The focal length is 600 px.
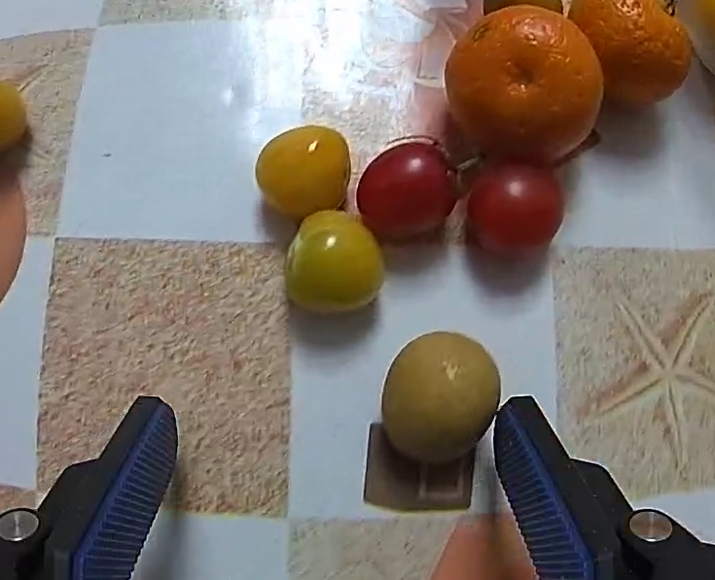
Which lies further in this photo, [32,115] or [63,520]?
[32,115]

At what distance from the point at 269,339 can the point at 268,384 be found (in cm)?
1.1

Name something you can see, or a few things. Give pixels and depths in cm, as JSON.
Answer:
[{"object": "tan round fruit", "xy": [439, 395], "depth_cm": 11.8}]

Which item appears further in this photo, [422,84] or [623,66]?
[422,84]

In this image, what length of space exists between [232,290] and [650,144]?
0.122 m

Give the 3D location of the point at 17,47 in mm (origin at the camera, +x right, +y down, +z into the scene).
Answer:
(-106, -74, 153)

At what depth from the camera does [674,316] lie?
5.68 inches

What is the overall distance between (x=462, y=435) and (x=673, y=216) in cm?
8.9

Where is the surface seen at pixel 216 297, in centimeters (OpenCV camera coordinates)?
(-3.4, 0.2, 14.1)

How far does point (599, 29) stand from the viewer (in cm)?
13.1

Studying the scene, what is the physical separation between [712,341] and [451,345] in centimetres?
8.0

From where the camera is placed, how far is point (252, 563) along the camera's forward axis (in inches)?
5.05

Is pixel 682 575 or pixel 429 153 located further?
pixel 429 153

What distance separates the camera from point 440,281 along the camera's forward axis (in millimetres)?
144

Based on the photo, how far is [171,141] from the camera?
0.487 feet

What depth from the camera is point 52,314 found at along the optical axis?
138 millimetres

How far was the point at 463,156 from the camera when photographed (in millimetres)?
151

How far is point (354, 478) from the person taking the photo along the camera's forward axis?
0.439 ft
